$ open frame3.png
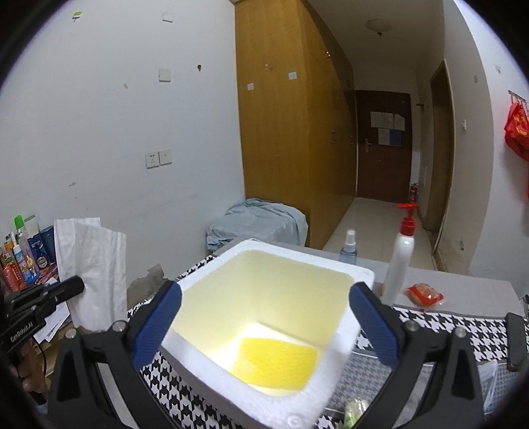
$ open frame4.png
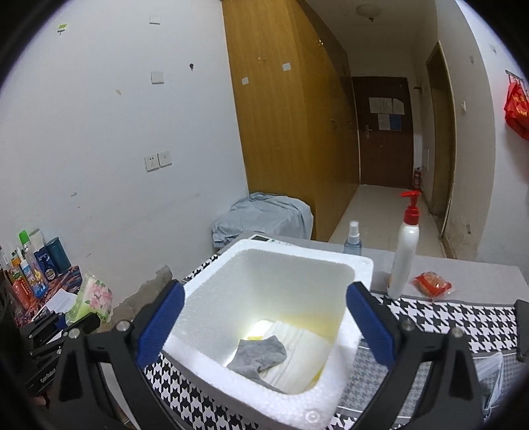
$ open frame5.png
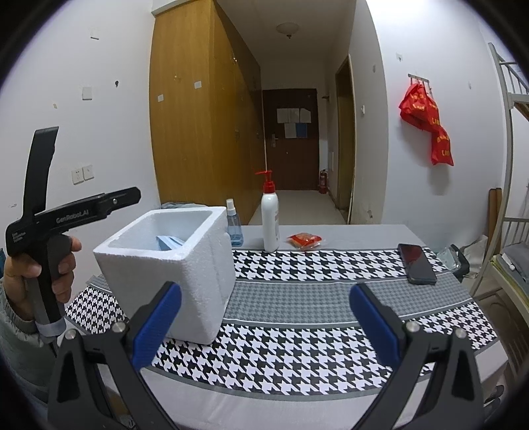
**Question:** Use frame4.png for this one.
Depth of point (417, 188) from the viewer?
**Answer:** approx. 272.0 centimeters

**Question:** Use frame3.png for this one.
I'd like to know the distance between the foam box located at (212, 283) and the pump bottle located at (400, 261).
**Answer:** approx. 29.6 centimeters

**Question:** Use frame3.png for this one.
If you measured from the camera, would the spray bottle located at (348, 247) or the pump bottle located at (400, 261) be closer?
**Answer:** the pump bottle

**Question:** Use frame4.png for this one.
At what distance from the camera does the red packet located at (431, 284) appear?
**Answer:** approx. 28.6 centimeters

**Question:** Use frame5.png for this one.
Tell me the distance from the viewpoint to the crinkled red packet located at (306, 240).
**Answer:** approx. 51.2 centimeters

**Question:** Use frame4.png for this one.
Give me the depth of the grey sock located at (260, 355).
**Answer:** approx. 22.7 centimeters

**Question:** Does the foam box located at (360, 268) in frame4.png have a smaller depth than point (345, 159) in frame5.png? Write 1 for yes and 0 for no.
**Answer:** 1

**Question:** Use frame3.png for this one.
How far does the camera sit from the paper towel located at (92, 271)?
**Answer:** approx. 14.9 centimeters

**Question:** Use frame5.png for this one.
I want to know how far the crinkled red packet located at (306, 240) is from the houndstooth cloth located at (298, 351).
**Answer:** approx. 30.4 centimeters

